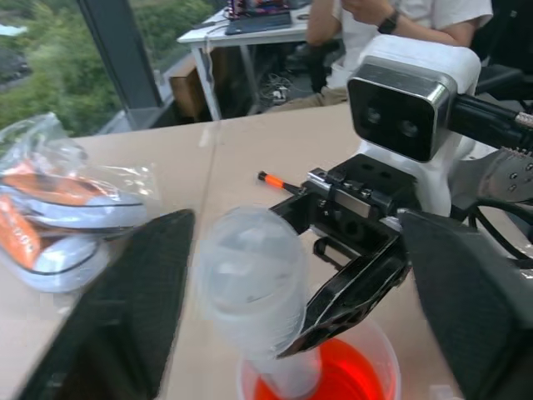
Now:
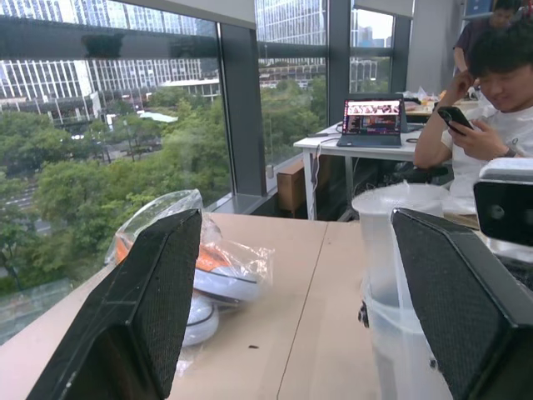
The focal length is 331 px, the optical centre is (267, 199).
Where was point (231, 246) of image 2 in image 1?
[100, 171]
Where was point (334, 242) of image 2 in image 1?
[227, 142]
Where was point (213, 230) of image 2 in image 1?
[77, 157]
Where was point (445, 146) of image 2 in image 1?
[335, 18]
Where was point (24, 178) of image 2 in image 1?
out of view
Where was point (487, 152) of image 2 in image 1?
[374, 15]
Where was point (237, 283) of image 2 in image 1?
[117, 210]
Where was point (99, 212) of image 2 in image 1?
out of view
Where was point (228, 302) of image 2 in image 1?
[112, 232]
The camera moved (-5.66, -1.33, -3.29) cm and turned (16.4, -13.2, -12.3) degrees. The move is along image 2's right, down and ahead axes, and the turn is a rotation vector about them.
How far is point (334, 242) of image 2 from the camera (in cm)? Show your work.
In image 1: (227, 142)
Lens distortion: small
With the camera's turn undone = (227, 142) rotated by (-16.4, 13.2, 12.3) degrees = (306, 238)
Parallax in x = 306 - 334 = -28 px
Pixels from centre = 306 - 267 = 39 px
Depth = (focal length * move right - pixels from centre * move ahead) / parallax = (331 * (-5.66) - 39 * (-3.29)) / (-28) = (-1873.46 - (-128.31)) / (-28) = -1745.15 / (-28) = 62.3 cm
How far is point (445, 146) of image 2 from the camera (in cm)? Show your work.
In image 1: (335, 18)
Lens distortion: small
With the camera's turn undone = (335, 18) rotated by (-16.4, 13.2, 12.3) degrees = (436, 142)
Parallax in x = 436 - 445 = -9 px, too small to triangulate
Depth ~ 117.7 cm
